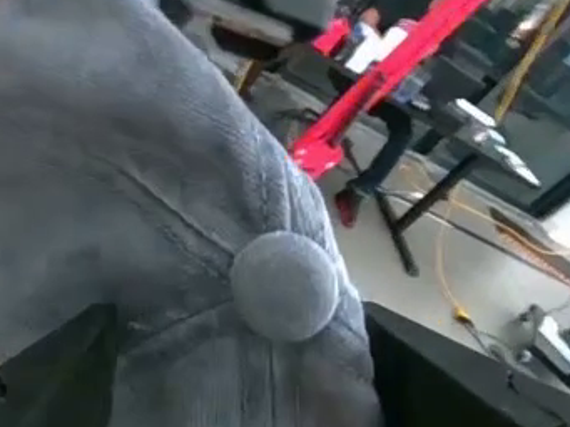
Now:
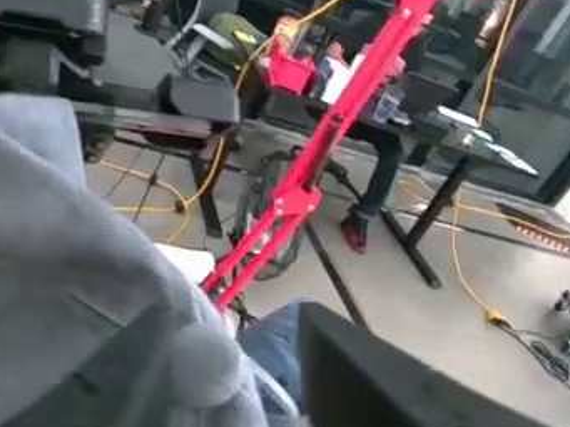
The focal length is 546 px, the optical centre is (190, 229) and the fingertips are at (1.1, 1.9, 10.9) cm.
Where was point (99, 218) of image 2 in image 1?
[172, 64]
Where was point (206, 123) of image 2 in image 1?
[288, 27]
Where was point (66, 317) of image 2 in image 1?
[108, 192]
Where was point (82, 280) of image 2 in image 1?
[132, 148]
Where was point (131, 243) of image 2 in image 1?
[208, 103]
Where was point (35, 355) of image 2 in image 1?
[66, 229]
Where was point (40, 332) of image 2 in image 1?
[75, 206]
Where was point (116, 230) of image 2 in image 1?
[191, 82]
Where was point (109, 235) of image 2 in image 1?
[180, 88]
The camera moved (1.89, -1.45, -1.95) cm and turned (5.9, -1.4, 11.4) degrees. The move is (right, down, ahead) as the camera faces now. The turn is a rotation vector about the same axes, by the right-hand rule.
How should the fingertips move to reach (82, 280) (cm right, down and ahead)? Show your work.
Same point in image 1: (132, 148)
Lens distortion: small
Without the rotation = (132, 148) rotated by (-5.9, 1.4, -11.4) degrees = (137, 216)
Disparity in y = 216 - 280 = -64 px
Pixels from centre = 216 - 229 = -13 px
Depth = (focal length * move down - pixels from centre * move ahead) / disparity = (546 * (-1.45) - (-13) * (-1.95)) / (-64) = (-791.7 - 25.35) / (-64) = -817.05 / (-64) = 12.8 cm
Right of the camera = (x - centre x) * depth / focal length = (82 - 190) * 12.8 / 546 = -2.5 cm
Down from the camera = (y - centre y) * depth / focal length = (280 - 229) * 12.8 / 546 = 1.2 cm
Offset = (right, down, depth) - fingertips = (-2.5, 1.2, 12.8) - (1.1, 1.9, 10.9) = (-3.6, -0.7, 1.9) cm
Between the fingers? no
